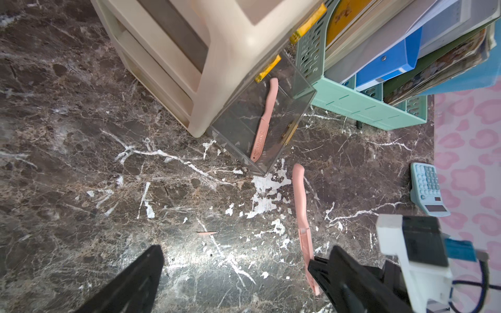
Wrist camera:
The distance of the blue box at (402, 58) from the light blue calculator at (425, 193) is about 45 cm.
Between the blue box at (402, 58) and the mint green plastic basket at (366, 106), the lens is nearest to the blue box.
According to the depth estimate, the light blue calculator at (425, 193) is 52 cm from the camera.
